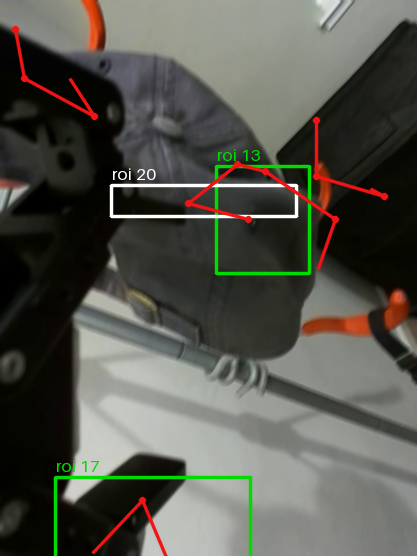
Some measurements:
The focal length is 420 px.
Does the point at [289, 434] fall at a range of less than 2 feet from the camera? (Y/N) N.
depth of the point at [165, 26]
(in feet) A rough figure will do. Roughly 5 feet.
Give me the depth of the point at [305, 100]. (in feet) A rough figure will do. Roughly 5 feet.
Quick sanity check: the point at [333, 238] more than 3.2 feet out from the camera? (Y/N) Y.
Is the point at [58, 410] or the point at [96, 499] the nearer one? The point at [58, 410].
